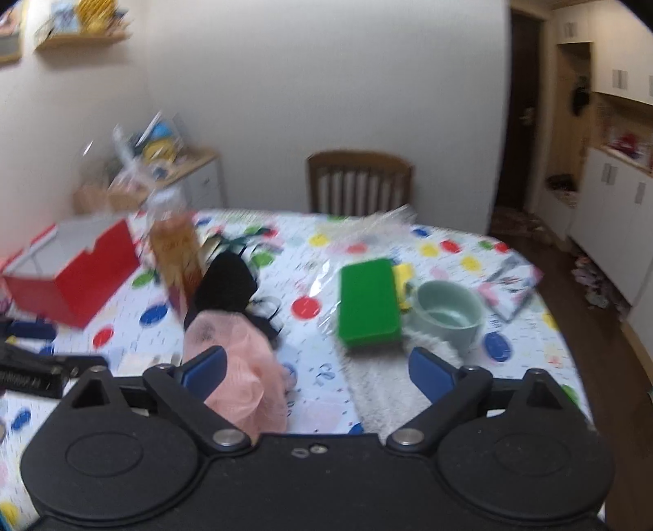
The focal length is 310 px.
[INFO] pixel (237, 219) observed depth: 675 millimeters
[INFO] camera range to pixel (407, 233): 593 millimeters
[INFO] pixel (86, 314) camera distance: 380 millimeters
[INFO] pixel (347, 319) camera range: 328 millimeters
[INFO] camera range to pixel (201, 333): 275 millimeters
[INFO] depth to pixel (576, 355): 1125 millimeters
